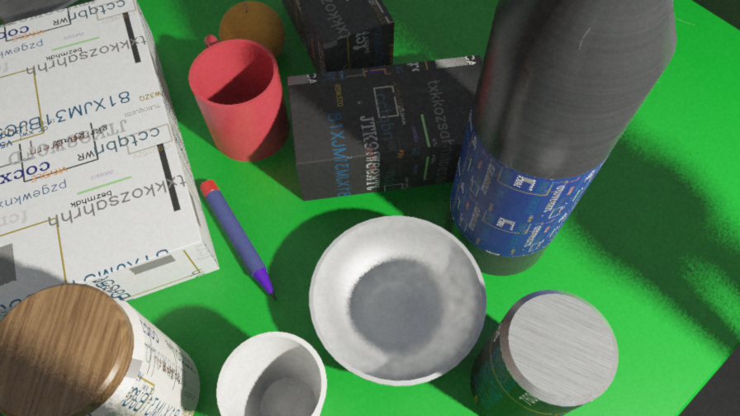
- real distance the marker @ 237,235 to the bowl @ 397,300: 141 mm
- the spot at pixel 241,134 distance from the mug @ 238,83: 70 mm
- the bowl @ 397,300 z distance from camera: 456 mm
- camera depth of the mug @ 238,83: 530 mm
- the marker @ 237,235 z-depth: 473 mm
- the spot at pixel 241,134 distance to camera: 484 mm
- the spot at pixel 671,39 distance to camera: 267 mm
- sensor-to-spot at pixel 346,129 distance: 464 mm
